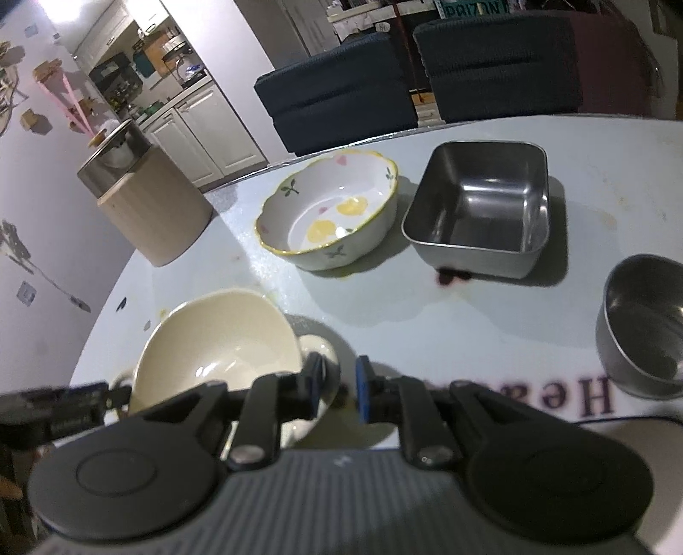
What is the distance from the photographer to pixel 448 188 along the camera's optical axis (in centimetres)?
27.8

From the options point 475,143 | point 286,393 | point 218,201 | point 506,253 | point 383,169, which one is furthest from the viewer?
point 218,201

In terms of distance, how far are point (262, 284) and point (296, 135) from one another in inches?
25.88

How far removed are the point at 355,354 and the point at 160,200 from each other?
370 mm

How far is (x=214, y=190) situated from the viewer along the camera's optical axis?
0.559m

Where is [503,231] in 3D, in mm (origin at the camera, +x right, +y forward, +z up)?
(139, 241, 51)

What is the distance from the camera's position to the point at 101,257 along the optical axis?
83.7 centimetres

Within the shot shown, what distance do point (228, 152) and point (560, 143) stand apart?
2.539 metres

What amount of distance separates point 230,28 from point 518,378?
7.202ft

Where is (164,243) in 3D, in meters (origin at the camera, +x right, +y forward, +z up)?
(-0.270, 0.437, 0.075)

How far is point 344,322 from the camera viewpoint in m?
0.257

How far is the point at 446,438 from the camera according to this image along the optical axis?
0.201 ft

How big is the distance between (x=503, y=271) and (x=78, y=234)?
1.108 metres

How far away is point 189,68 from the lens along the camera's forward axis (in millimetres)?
1728

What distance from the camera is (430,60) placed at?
0.551 metres

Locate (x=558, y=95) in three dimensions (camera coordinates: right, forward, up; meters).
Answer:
(0.516, 0.508, 0.461)

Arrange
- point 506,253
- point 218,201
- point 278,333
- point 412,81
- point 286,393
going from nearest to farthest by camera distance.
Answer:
point 286,393 < point 506,253 < point 278,333 < point 218,201 < point 412,81

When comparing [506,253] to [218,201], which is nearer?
[506,253]

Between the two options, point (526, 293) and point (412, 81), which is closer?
point (526, 293)

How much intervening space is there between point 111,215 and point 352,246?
38.3 cm

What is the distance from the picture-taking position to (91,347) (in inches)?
17.47

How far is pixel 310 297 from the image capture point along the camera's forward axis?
0.290 meters

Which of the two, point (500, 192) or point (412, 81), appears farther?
point (412, 81)
